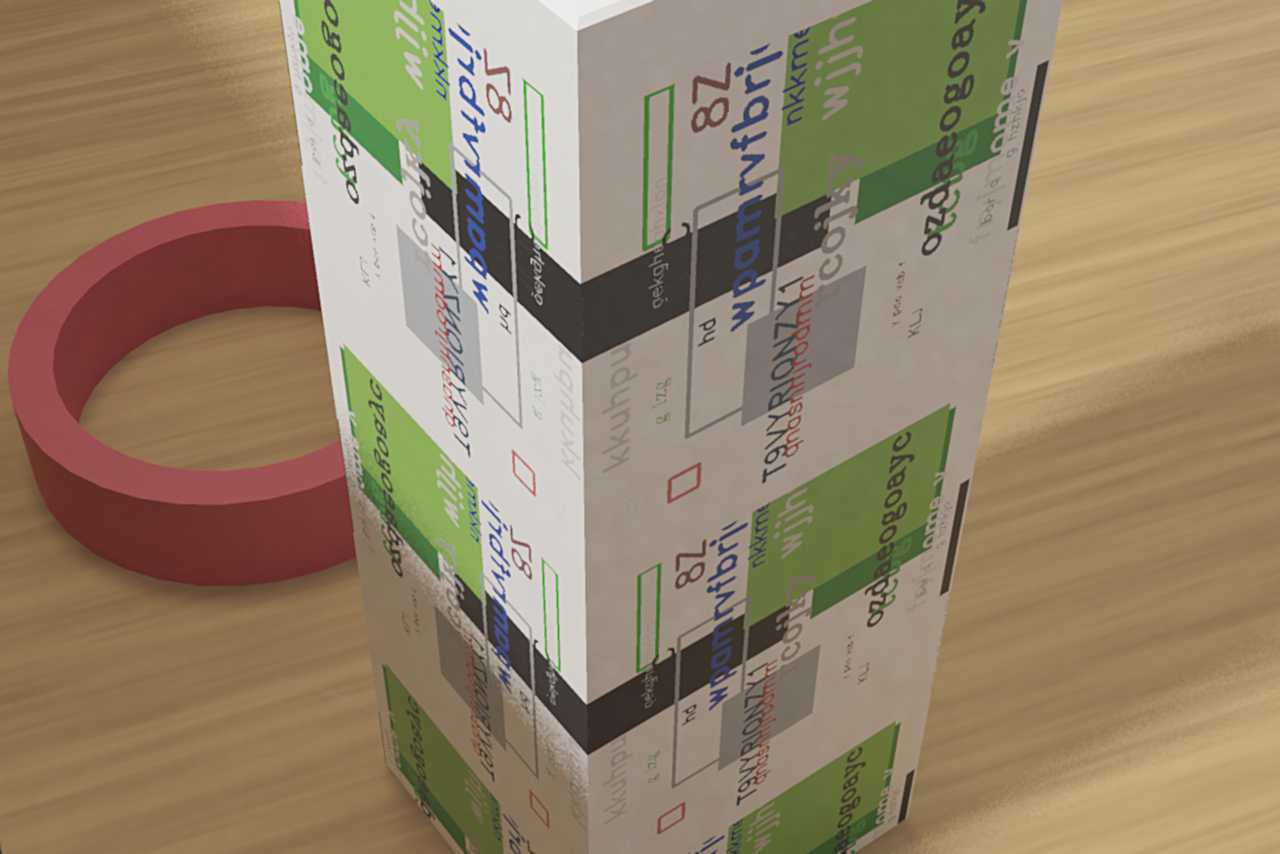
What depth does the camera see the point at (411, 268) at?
~243 mm
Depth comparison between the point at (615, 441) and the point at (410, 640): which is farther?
the point at (410, 640)
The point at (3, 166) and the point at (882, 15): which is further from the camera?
the point at (3, 166)
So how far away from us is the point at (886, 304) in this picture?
~244 mm
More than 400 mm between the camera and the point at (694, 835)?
no
